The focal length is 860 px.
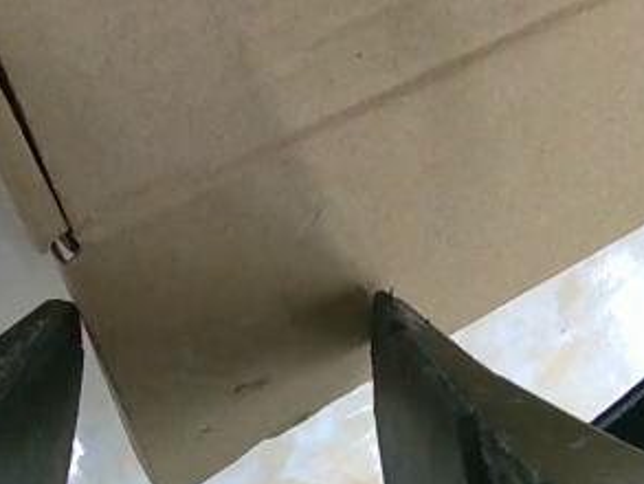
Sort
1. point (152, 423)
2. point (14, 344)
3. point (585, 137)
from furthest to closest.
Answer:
1. point (585, 137)
2. point (152, 423)
3. point (14, 344)

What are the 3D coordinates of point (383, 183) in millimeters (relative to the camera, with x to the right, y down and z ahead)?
(10, -10, 143)

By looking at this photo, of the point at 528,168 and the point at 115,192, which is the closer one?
the point at 115,192

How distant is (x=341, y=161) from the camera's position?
0.138 meters

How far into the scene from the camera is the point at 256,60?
128 mm

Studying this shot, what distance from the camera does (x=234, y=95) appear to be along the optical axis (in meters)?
0.127

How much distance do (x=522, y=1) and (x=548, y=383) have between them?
121mm

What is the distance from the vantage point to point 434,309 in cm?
15.5

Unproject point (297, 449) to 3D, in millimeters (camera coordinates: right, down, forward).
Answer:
(-6, 48, 203)

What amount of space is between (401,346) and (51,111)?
60 mm

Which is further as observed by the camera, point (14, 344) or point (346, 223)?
point (346, 223)

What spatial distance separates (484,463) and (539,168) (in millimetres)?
82

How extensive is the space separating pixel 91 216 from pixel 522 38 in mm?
79

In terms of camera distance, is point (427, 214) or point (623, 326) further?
point (623, 326)

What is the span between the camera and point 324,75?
5.26 inches

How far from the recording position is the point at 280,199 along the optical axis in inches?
5.29

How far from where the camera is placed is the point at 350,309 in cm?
14.7

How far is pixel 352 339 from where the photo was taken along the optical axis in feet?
0.489

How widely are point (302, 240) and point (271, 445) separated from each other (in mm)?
77

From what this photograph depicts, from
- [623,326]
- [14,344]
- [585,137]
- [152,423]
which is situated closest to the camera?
[14,344]

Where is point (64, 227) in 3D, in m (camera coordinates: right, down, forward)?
(-0.037, -0.002, 0.120)

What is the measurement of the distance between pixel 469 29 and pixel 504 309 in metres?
0.099

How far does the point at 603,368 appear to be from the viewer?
0.246m
